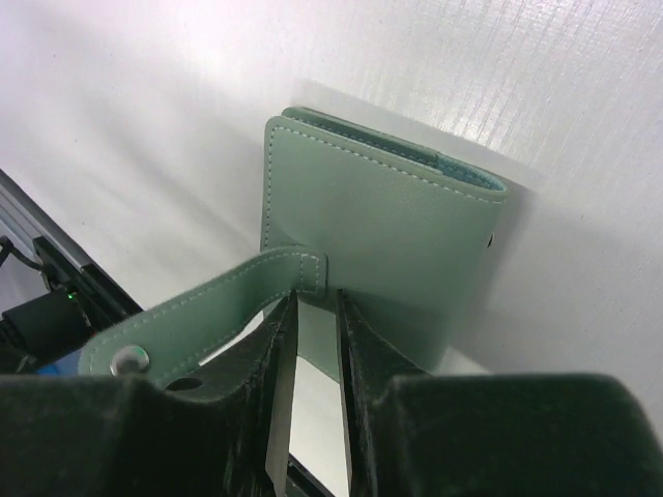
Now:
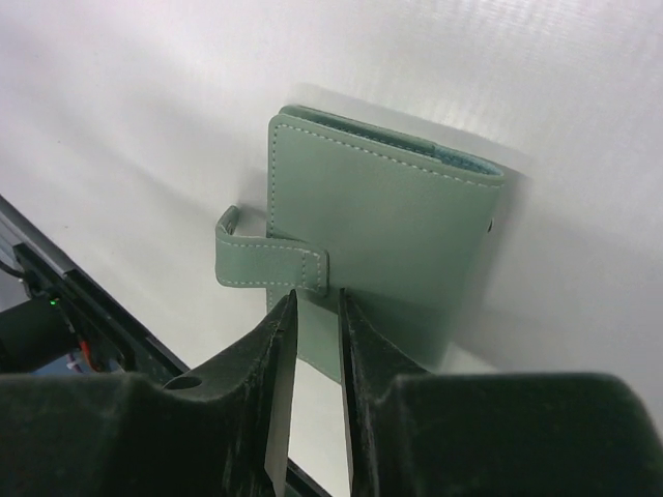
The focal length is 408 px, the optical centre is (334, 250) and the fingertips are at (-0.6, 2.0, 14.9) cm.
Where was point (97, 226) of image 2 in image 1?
[113, 224]
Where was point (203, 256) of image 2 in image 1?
[211, 256]
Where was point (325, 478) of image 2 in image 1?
[327, 478]
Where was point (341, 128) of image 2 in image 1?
[342, 133]
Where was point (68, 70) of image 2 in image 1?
[84, 71]
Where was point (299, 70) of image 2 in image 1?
[305, 72]
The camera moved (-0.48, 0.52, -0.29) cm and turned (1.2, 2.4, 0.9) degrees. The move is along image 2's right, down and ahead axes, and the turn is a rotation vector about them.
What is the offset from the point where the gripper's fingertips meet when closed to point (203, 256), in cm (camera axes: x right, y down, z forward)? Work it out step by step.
Match in image 1: (211, 256)
Lens distortion: small
Without the rotation = (211, 256) rotated by (-1.2, -2.4, -0.9) degrees = (192, 267)
Parallax in x = 192 - 203 = -11 px
Pixels from centre = 192 - 334 = -142 px
Depth = (focal length * move right - pixels from centre * move ahead) / parallax = (408 * (-0.48) - (-142) * (-0.29)) / (-11) = (-195.84 - 41.18) / (-11) = -237.02 / (-11) = 21.5 cm
Right of the camera = (x - centre x) * depth / focal length = (203 - 334) * 21.5 / 408 = -6.9 cm
Down from the camera = (y - centre y) * depth / focal length = (256 - 250) * 21.5 / 408 = 0.3 cm
From the fingertips = (right, down, depth) - fingertips = (-6.9, 0.3, 21.5) - (-0.6, 2.0, 14.9) = (-6.3, -1.7, 6.6) cm
If I closed now, would that point be between the fingertips? no
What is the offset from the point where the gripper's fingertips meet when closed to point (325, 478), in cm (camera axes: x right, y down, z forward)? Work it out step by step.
Match in image 1: (327, 478)
Lens distortion: small, but the shift is too small to rely on once the turn is undone
Estimated depth ~ 23.6 cm
Right of the camera = (x - centre x) * depth / focal length = (325 - 334) * 23.6 / 408 = -0.5 cm
Down from the camera = (y - centre y) * depth / focal length = (478 - 250) * 23.6 / 408 = 13.2 cm
From the fingertips = (right, down, depth) - fingertips = (-0.5, 13.2, 23.6) - (-0.6, 2.0, 14.9) = (0.1, 11.2, 8.7) cm
If I closed now, would that point be between the fingertips? no
